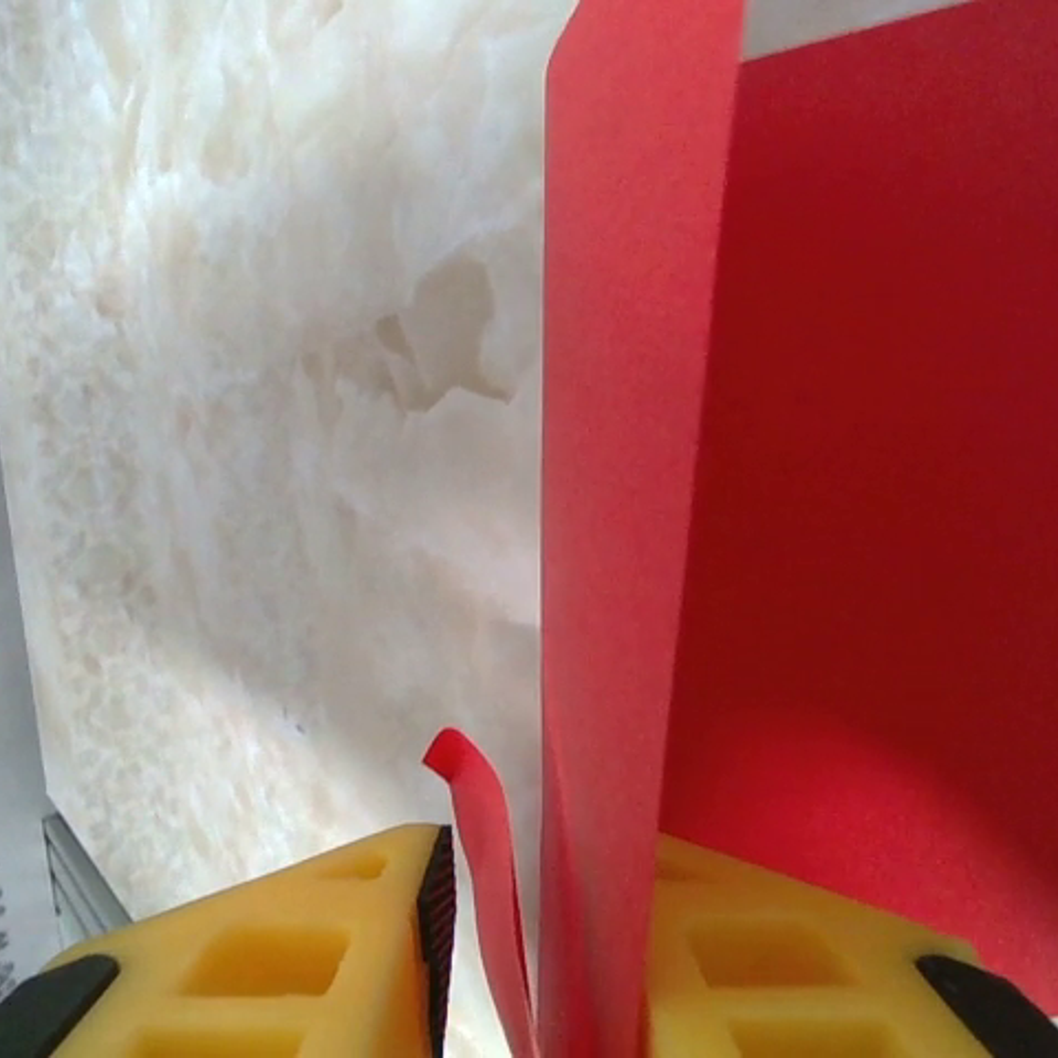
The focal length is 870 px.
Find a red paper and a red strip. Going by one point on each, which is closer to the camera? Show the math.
Red paper: at (946, 715), depth ≈ 9.9 cm
Red strip: at (477, 792), depth ≈ 17.6 cm
Depths: 9.9 < 17.6
Answer: red paper
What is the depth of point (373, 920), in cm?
6.9
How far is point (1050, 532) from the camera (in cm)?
9.0
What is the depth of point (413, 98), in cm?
16.3
